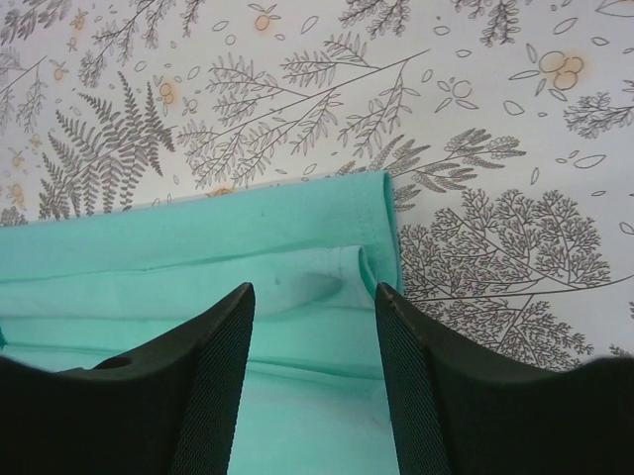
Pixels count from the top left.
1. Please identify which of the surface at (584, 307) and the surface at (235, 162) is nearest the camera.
surface at (584, 307)
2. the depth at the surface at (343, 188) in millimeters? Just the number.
192
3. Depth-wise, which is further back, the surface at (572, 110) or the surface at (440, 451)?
surface at (572, 110)
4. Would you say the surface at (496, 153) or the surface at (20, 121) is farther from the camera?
surface at (20, 121)
